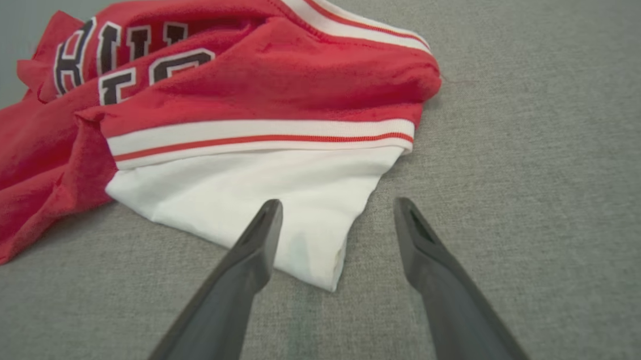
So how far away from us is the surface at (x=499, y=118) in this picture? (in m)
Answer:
Approximately 0.144 m.
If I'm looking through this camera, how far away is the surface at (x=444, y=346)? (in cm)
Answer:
Approximately 6.5 cm.
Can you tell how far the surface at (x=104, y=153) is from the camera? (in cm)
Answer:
Approximately 15.6 cm.
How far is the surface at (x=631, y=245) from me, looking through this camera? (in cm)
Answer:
Approximately 10.0 cm.
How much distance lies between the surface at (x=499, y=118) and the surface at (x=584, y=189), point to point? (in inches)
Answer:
Approximately 2.0 in.
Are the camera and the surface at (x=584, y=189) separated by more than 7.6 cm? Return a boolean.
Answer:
True
